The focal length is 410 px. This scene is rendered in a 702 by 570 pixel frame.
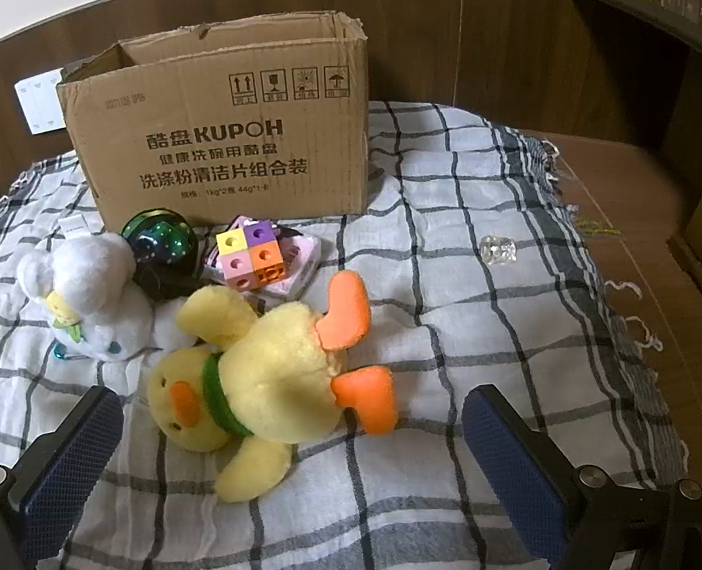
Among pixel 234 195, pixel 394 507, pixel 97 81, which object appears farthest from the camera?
pixel 234 195

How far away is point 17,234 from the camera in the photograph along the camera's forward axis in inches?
13.38

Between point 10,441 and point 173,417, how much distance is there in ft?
0.477

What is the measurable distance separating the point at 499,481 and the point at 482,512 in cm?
12.8

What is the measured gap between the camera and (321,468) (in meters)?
0.205

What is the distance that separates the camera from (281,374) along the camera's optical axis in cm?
18.5

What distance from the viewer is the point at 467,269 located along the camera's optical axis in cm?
30.4

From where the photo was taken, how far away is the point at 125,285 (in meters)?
0.228

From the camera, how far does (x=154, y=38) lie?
0.323 m

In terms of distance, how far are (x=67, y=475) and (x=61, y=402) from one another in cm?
20.6

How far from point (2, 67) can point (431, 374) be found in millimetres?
637

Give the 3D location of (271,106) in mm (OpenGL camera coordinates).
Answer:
(-52, 124, -262)

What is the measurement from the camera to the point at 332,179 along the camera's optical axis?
31.5 cm

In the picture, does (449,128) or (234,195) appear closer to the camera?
(234,195)

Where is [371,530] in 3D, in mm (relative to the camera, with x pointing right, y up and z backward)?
(14, -123, -182)

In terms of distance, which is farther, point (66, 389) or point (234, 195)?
point (234, 195)

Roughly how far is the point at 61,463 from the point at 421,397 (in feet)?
0.651

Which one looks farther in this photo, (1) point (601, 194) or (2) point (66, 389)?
(1) point (601, 194)

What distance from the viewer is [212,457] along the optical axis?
205 millimetres

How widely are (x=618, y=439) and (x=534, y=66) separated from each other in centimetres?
44.6

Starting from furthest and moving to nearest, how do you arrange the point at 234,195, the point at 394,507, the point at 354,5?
1. the point at 354,5
2. the point at 234,195
3. the point at 394,507

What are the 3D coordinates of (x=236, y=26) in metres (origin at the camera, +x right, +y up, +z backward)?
(-0.103, 0.252, -0.332)

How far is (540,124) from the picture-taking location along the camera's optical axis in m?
0.505
